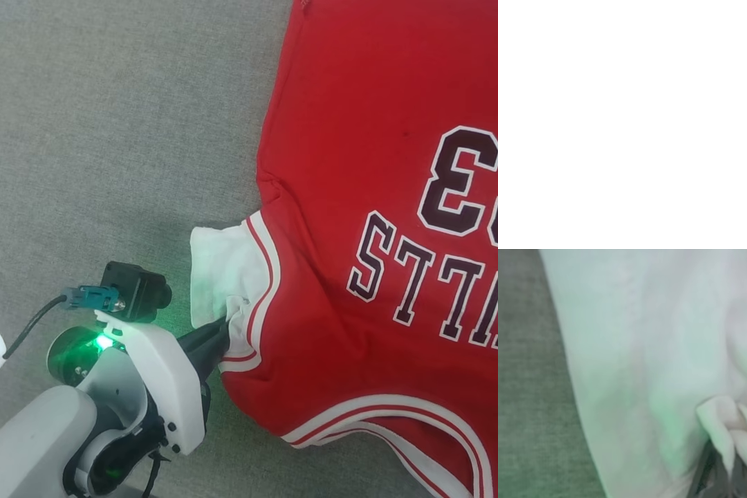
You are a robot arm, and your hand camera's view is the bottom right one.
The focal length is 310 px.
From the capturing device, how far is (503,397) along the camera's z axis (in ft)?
0.323

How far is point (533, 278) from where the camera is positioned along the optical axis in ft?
0.331

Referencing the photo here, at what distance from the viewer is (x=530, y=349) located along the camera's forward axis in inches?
3.92

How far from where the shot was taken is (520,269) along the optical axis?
101 millimetres

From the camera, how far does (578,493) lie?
0.316ft

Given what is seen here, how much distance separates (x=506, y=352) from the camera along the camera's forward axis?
99 millimetres

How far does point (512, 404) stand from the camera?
98 mm

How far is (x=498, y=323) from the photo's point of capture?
100 mm
